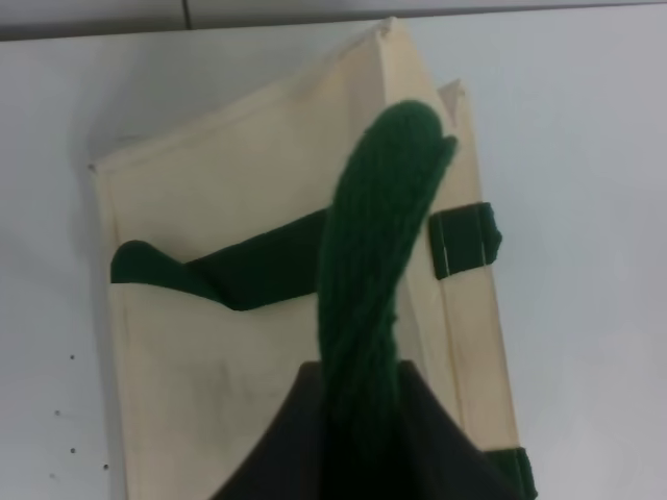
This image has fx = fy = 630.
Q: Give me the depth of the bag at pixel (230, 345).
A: It's about 422 mm away.
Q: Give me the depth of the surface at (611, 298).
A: It's about 474 mm away.
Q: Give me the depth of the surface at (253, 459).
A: It's about 87 mm away.
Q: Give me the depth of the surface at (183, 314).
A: It's about 424 mm away.
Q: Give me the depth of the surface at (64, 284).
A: It's about 423 mm away.
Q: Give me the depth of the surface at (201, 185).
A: It's about 430 mm away.
